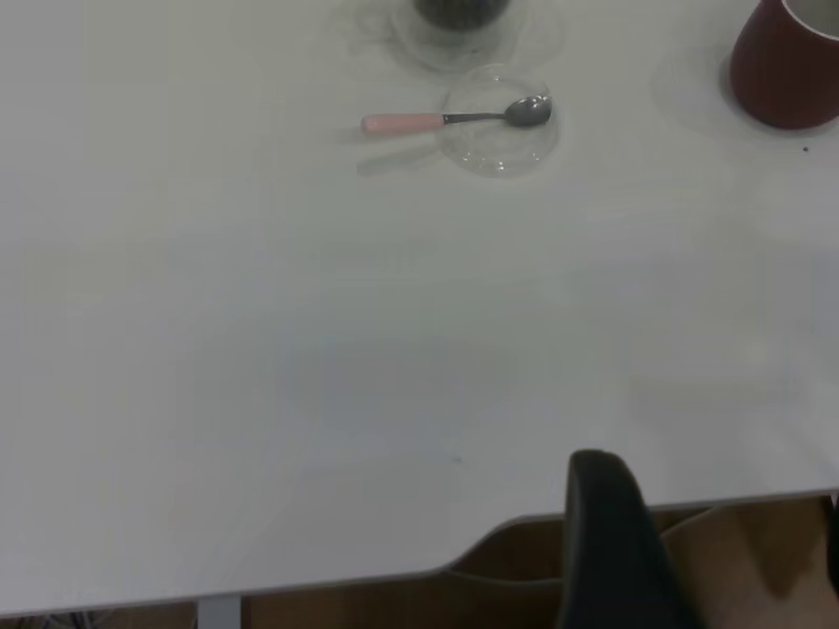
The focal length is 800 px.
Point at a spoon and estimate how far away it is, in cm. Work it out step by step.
Position in the image: (528, 112)
Opposite edges: (362, 121), (551, 110)
Apparent size = sqrt((551 - 362)**2 + (121 - 110)**2) = 189 px
True size ~ 13.5 cm
Distance = focal length * true size / apparent size = 800 * 13.5 / 189 = 57.1 cm
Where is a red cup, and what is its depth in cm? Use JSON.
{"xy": [784, 59], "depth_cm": 52.5}
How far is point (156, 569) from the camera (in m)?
0.444
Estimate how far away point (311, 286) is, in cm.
51.9
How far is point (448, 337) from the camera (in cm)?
50.7
